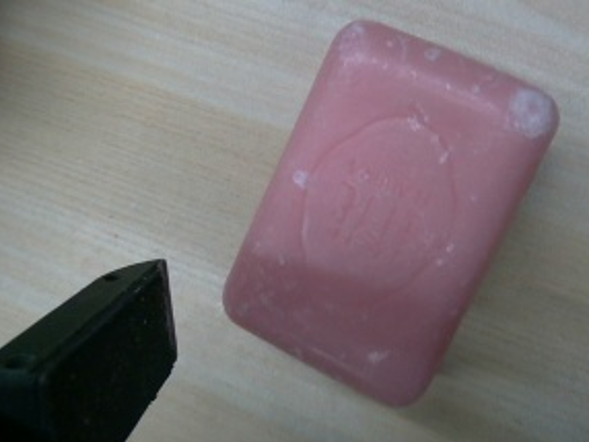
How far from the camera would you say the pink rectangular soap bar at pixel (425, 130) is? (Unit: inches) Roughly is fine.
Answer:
Somewhere near 4 in.
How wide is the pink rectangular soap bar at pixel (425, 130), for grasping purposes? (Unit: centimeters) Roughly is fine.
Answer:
I'd estimate 5 cm.
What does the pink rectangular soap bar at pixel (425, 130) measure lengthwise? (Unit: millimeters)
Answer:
It measures roughly 73 mm.
